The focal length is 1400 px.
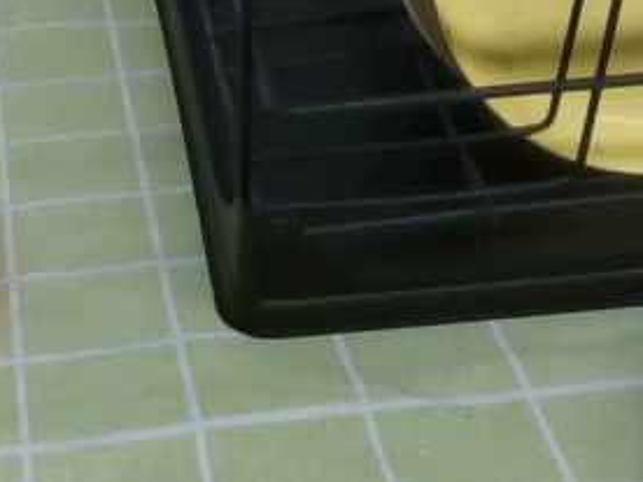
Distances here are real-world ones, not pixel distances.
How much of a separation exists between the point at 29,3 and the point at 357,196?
0.735 ft

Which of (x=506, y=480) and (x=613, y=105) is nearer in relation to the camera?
(x=506, y=480)

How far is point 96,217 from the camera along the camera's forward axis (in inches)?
19.66

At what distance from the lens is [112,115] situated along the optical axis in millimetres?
556

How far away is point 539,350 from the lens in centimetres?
44.6

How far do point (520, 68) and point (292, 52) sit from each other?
14.8 centimetres

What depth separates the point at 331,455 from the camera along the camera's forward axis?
0.405 m

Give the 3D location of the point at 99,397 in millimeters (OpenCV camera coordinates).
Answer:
(-68, 47, 422)

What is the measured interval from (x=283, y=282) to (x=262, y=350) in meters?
0.023

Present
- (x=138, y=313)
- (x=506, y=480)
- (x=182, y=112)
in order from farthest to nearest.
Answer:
(x=182, y=112) > (x=138, y=313) > (x=506, y=480)

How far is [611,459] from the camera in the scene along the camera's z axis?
1.339 feet

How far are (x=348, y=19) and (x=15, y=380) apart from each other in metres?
0.248

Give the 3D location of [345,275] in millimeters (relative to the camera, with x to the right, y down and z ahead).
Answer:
(8, 11, 441)

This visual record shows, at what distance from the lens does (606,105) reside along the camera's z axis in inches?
18.33

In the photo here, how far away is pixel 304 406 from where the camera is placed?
1.384 ft

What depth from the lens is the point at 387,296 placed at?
1.462 ft

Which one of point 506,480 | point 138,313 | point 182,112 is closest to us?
point 506,480

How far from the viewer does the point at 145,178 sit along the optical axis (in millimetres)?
521

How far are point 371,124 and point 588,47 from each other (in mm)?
92

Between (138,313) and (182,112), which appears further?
(182,112)

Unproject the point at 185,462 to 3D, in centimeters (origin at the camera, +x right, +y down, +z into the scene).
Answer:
(-3.9, 6.4, 40.1)
